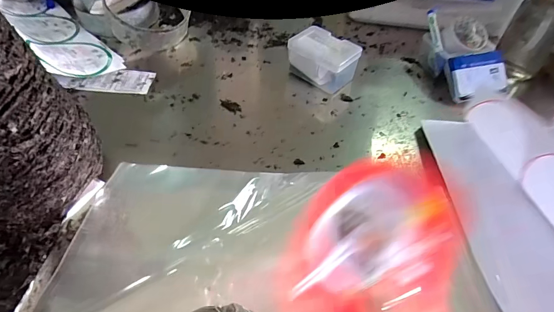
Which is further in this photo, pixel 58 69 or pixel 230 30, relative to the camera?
pixel 230 30

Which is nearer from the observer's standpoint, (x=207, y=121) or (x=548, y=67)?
(x=207, y=121)

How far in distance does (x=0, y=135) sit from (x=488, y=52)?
2.721ft

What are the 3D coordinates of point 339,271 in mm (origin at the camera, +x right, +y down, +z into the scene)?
(34, 63, 195)

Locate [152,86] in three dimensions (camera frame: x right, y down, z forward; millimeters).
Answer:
(-248, -139, 700)

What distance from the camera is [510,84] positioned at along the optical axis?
30.10 inches

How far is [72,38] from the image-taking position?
77.5cm

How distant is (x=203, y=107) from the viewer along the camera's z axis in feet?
2.191

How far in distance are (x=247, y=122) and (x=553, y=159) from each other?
46.7 cm

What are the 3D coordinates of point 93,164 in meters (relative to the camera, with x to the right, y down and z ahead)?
(-0.269, 0.012, 0.517)

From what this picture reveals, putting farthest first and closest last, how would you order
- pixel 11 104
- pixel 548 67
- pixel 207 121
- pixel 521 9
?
pixel 548 67
pixel 521 9
pixel 207 121
pixel 11 104

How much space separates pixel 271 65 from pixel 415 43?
361 mm

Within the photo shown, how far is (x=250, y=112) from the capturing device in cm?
66.9

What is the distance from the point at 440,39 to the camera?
0.748 metres

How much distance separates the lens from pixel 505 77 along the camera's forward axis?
732mm

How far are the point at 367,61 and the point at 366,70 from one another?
0.041 meters

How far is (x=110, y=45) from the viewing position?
789 millimetres

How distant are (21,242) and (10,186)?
10.2 centimetres

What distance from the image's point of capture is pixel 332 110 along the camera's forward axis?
0.685m

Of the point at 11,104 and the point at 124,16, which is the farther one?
the point at 124,16

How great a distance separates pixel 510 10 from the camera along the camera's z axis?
0.835 meters

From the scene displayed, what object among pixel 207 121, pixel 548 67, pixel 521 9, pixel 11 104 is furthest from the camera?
pixel 548 67

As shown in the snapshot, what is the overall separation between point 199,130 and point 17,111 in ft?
0.942
